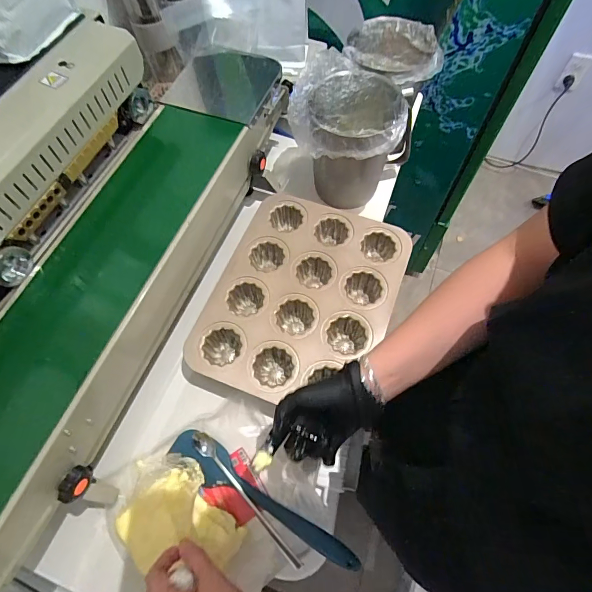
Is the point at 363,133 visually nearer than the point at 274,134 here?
Yes

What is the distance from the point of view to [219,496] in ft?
1.57

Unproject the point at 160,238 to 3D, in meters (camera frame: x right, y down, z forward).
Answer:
(-0.261, -0.110, 0.720)

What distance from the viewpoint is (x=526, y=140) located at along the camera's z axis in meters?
1.46

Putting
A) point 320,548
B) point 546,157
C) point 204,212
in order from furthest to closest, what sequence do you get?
point 546,157, point 204,212, point 320,548

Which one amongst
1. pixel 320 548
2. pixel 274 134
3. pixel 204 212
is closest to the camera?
pixel 320 548

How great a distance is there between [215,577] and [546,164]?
1.74 m

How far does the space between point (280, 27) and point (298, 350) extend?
584 mm

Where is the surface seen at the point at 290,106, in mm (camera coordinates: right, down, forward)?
(-8, -285, 561)

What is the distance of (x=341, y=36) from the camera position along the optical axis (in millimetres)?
797

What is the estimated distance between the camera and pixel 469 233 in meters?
1.53

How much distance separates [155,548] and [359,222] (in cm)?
50.5

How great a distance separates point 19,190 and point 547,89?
1.60m

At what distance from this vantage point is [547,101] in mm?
1332

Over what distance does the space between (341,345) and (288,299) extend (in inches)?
4.27

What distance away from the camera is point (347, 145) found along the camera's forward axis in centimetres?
52.1

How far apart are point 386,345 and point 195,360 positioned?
0.26 meters

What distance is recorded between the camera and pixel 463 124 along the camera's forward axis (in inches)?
32.87

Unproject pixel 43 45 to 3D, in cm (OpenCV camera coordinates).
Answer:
(-30.7, -30.4, 45.5)

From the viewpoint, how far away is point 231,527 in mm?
437

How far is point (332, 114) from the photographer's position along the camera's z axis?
0.55m

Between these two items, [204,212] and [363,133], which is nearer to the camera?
[363,133]

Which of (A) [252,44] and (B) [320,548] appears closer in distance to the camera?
(B) [320,548]
